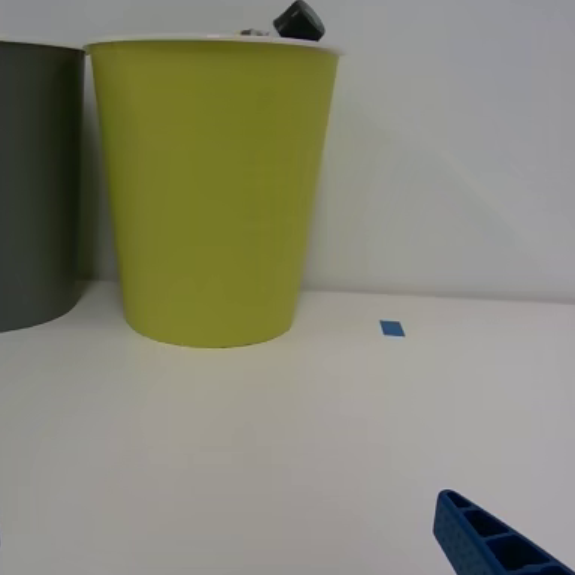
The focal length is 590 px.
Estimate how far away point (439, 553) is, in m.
0.274
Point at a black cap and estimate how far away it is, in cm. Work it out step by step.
Location: (301, 20)
Endpoints: (285, 11), (315, 41)
Size in the image = √((315 − 285)² + (41 − 11)²) = 42 px
True size ≈ 2.8 cm
Depth = focal length × true size ÷ size in the image = 590 × 2.8 ÷ 42 = 39.3 cm
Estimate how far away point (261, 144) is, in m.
0.421
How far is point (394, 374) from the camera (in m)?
0.453
